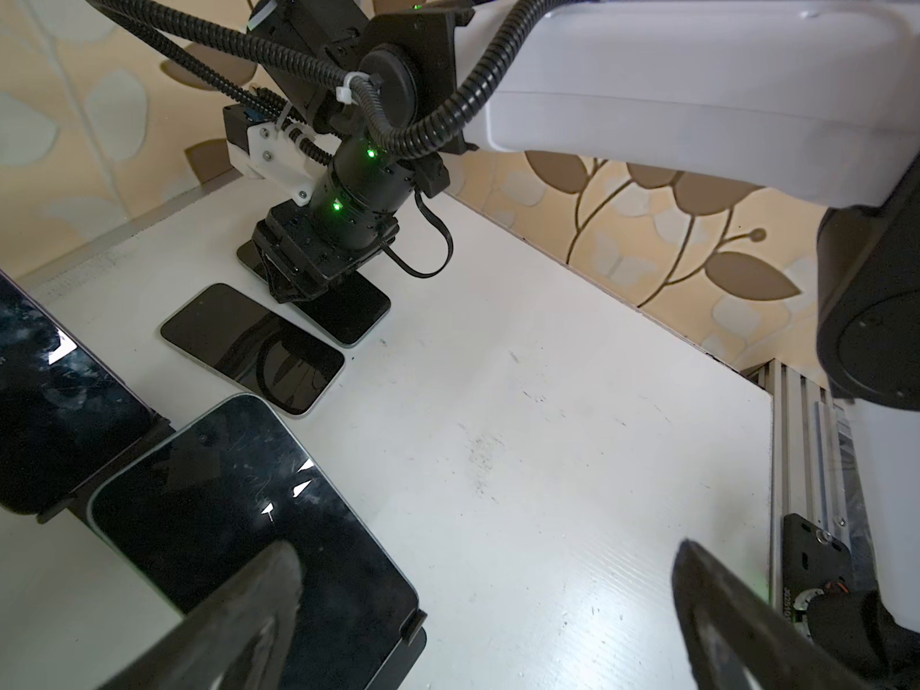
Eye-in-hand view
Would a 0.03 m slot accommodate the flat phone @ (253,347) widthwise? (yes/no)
No

